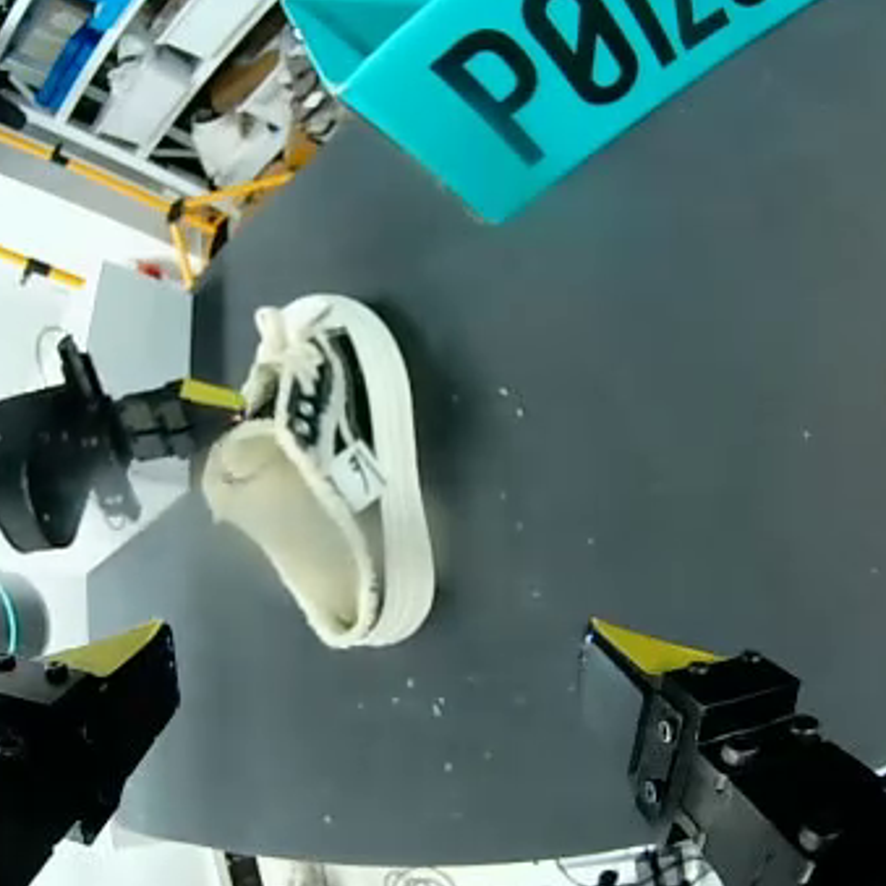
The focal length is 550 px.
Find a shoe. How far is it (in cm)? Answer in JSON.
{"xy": [312, 474], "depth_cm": 31.2}
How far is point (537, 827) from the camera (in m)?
0.24
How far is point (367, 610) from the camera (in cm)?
29.9
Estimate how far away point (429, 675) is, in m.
0.31
